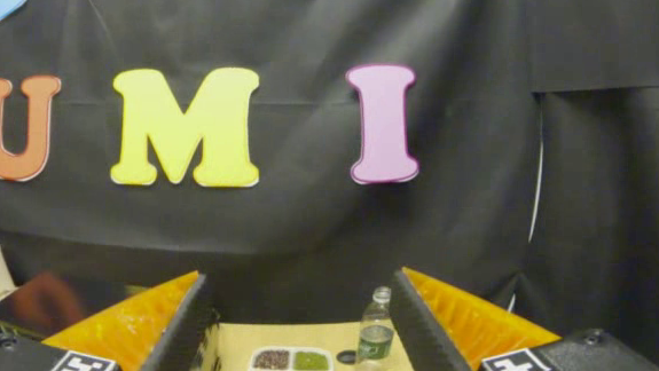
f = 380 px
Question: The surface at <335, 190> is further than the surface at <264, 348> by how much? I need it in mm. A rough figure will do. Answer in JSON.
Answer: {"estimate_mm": 126}

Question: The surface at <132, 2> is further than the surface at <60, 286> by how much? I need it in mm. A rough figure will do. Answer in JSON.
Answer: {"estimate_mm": 167}

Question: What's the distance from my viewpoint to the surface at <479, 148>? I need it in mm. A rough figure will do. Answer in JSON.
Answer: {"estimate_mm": 815}

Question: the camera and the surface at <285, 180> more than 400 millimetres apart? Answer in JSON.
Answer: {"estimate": true}

